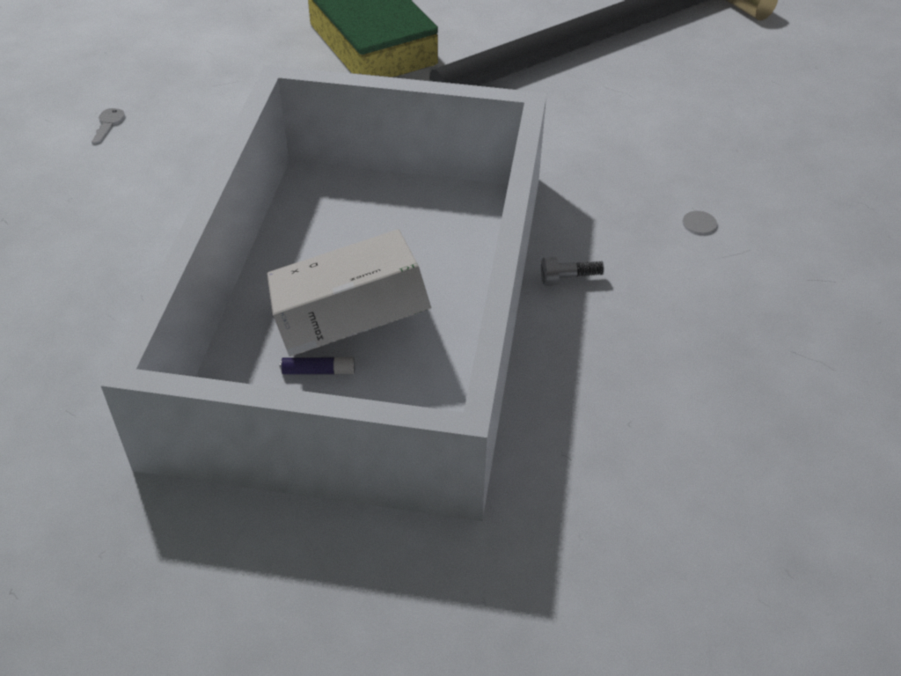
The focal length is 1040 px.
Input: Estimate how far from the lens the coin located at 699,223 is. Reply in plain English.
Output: From the lens, the coin located at 699,223 is about 73.3 centimetres away.
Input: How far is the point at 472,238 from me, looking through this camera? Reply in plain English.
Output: From the viewpoint of this photo, the point at 472,238 is 71.9 centimetres away.
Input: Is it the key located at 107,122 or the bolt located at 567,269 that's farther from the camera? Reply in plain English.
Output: Of the key located at 107,122 and the bolt located at 567,269, the camera is farther from the key.
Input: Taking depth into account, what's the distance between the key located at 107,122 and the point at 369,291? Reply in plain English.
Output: distance from the key located at 107,122 to the point at 369,291 is roughly 33.2 centimetres
